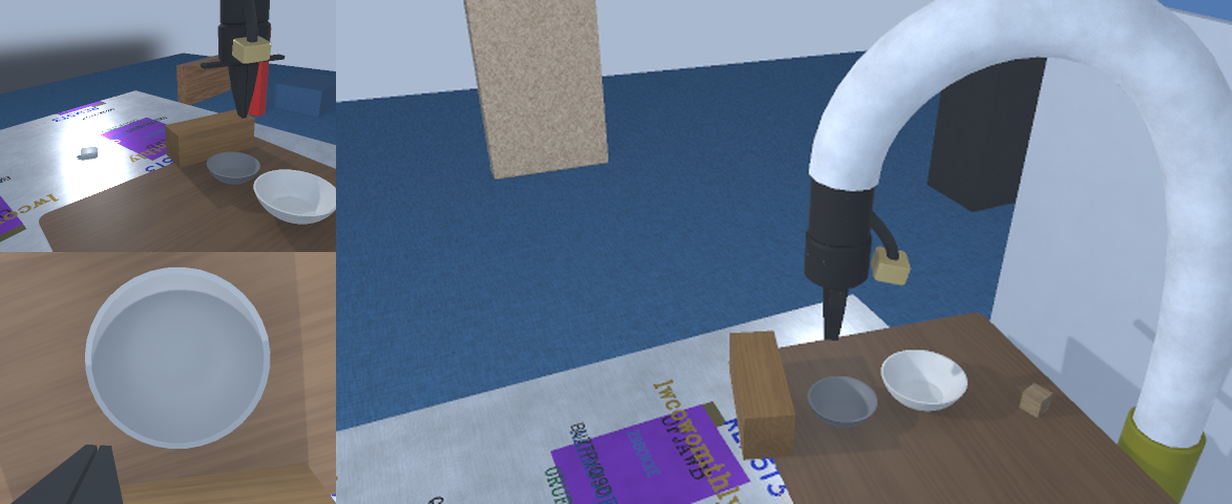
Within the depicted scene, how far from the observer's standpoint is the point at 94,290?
0.659 ft

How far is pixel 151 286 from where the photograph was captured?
181 millimetres

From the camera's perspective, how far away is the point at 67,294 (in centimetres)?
20.1

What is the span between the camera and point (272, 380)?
21.1 centimetres

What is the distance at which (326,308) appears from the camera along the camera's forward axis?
202 millimetres

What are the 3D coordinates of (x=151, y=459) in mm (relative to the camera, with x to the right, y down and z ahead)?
(-9, 46, 223)

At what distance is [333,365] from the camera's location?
0.209m

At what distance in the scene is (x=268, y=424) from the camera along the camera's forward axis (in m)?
0.217

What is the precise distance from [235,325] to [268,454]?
7.9cm

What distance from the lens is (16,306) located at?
203 mm

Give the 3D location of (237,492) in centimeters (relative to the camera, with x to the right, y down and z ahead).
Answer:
(3.6, 5.9, 20.3)

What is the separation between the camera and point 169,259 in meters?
0.197

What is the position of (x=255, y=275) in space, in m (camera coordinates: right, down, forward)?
(0.045, -0.053, 0.198)
